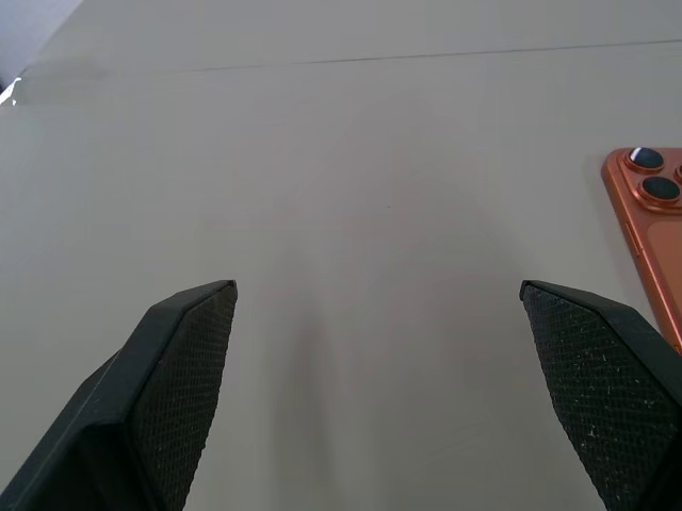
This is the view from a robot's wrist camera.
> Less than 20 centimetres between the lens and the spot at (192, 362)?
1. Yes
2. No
1
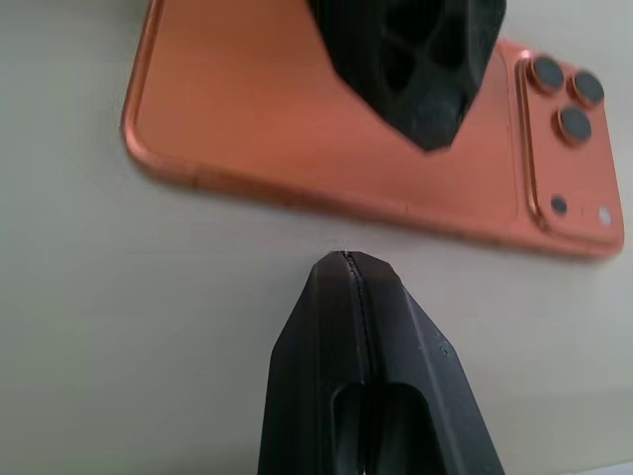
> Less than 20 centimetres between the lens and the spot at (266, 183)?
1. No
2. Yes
2
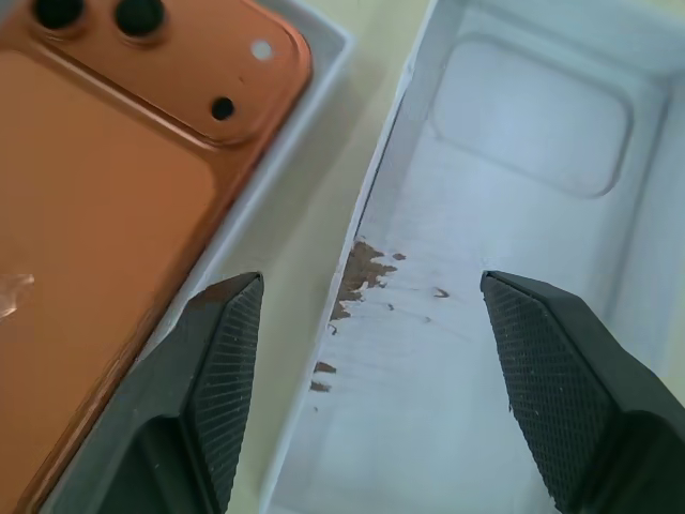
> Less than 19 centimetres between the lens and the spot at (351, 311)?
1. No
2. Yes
2
